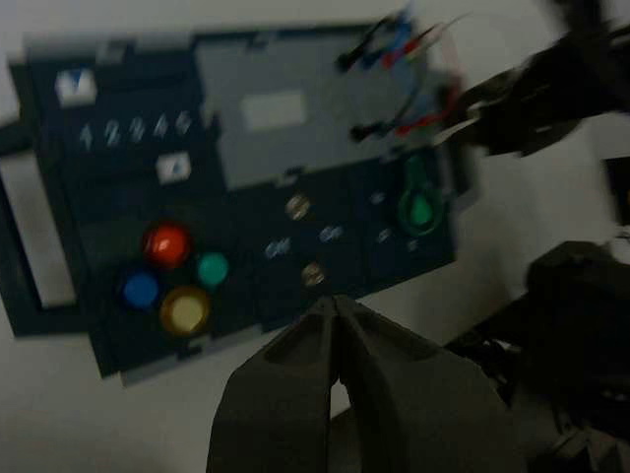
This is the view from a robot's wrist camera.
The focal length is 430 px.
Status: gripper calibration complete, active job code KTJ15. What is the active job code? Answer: KTJ15
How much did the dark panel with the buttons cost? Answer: Can't tell from the photo
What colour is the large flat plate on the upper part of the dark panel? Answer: The large flat plate is grey.
Please tell me the depth of the spot near (312, 273) as seen from the camera. Answer: Approx. 13.0 inches
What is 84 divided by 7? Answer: 12
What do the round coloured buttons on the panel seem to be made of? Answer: Plastic
